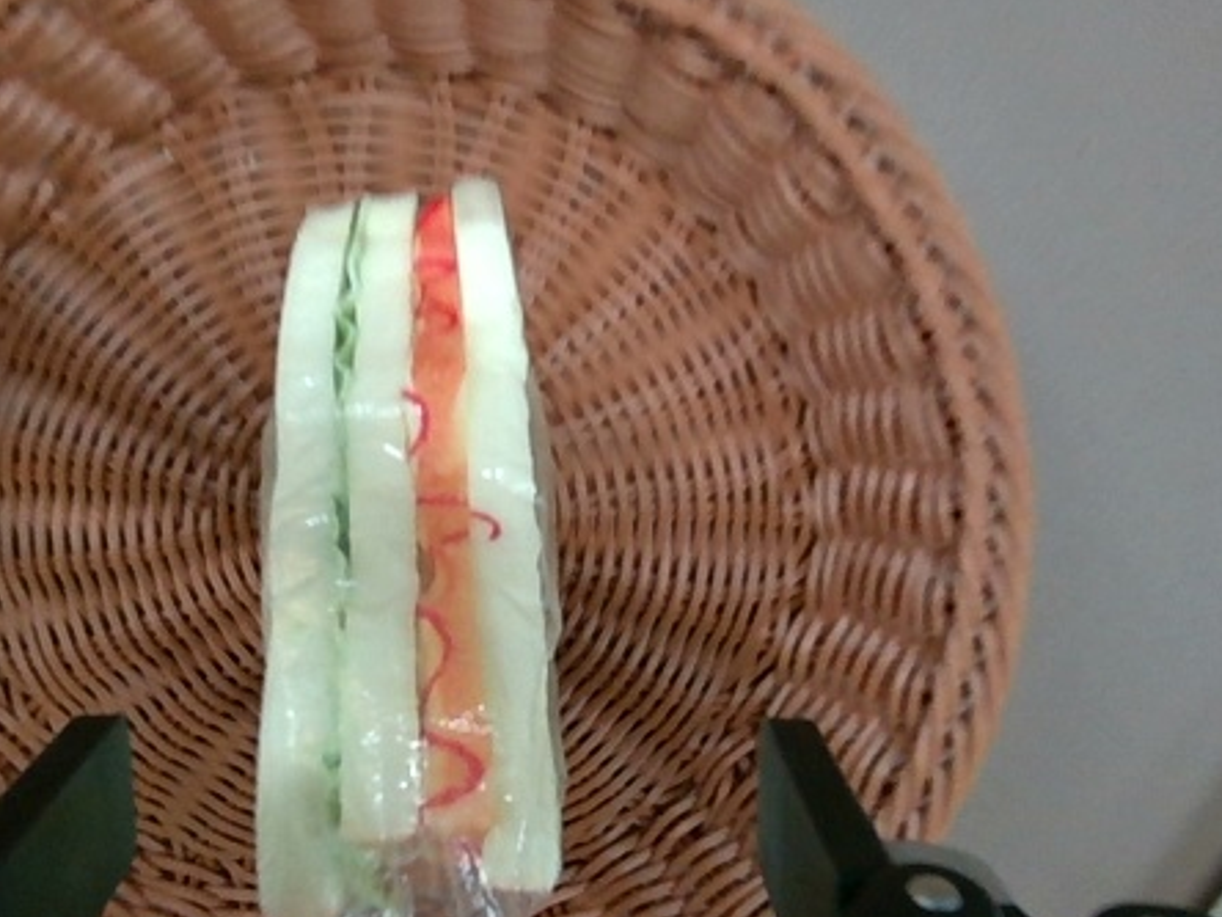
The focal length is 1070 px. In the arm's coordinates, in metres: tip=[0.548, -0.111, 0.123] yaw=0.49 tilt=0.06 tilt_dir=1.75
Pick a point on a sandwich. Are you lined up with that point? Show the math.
Sandwich: at (405, 601)
Where the gripper would land: (454, 730)
Error right in the picture ≈ -0.008 m
Error up in the picture ≈ 0.017 m
Picture right, in the arm's axes = (cos(yaw), sin(yaw)) = (cos(0.49), sin(0.49)) = (0.882, 0.471)
Picture up, in the arm's axes = (-sin(yaw), cos(yaw)) = (-0.471, 0.882)
Move = error right × picture right + error up × picture up = -0.008 × (0.882, 0.471) + 0.017 × (-0.471, 0.882) = (-0.015, 0.011) m
New position = tip + move = (0.548, -0.111) + (-0.015, 0.011) = (0.533, -0.100) m
Length of the move = √((-0.015)² + 0.011²) = 0.019 m
Lined up (within 0.02 m)? 0.019 < 0.02, so yes
